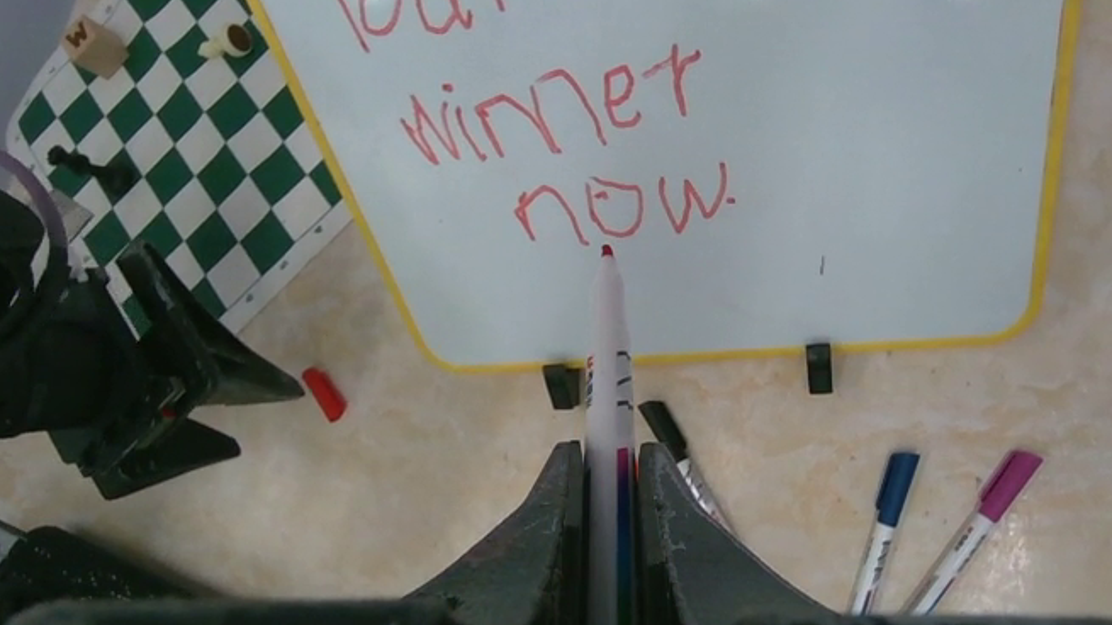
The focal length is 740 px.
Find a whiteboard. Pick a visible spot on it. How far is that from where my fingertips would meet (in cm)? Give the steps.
Where the fingertips would meet: pixel (619, 455), depth ≈ 14.9 cm
Whiteboard: pixel (556, 85), depth ≈ 33.4 cm
Ahead = object depth − fingertip depth = 33.4 − 14.9 = 18.5 cm
Right of the fingertips ≈ -3.4 cm
Down from the fingertips ≈ -14.2 cm
Distance = √(ahead² + right² + down²) = √(18.5² + (-3.4)² + (-14.2)²) = 23.6 cm
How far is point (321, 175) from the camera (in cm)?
53.4
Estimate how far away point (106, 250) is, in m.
0.579
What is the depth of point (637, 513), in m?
0.107
